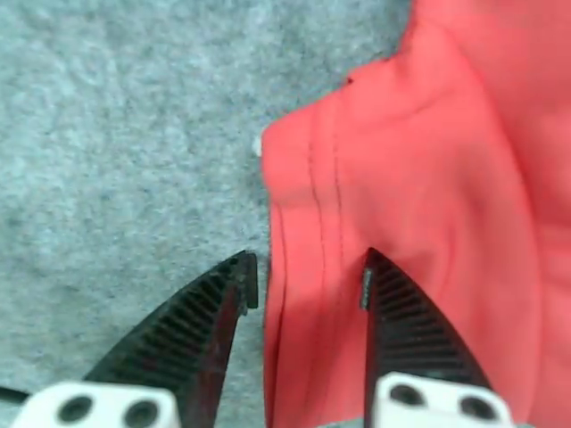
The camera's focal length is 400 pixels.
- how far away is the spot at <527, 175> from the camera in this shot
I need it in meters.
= 0.109
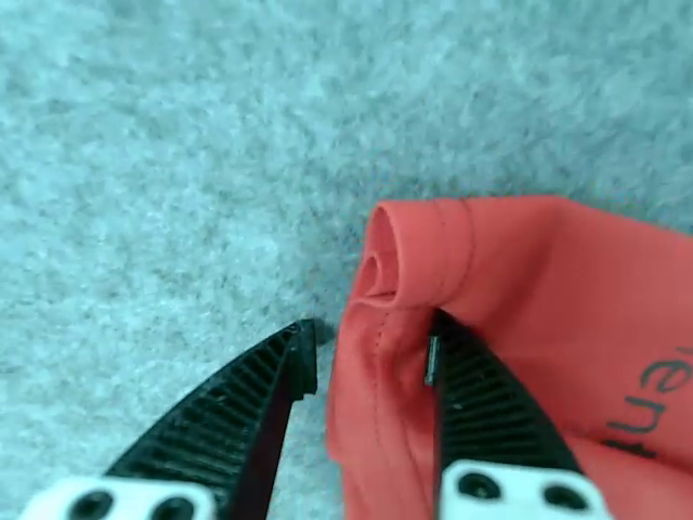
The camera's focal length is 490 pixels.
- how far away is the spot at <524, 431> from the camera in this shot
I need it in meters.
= 0.087
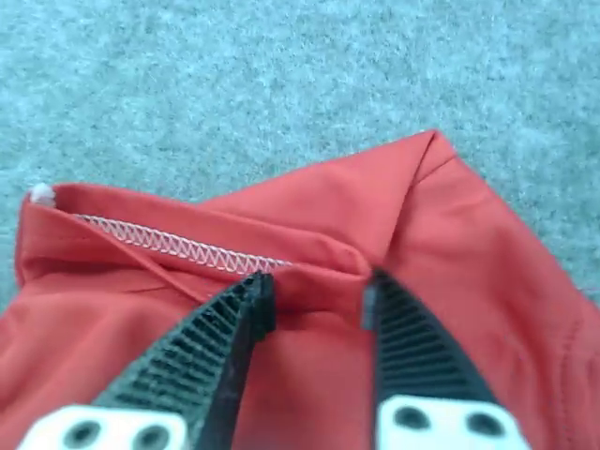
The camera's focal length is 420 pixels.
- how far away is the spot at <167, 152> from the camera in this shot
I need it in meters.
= 0.151
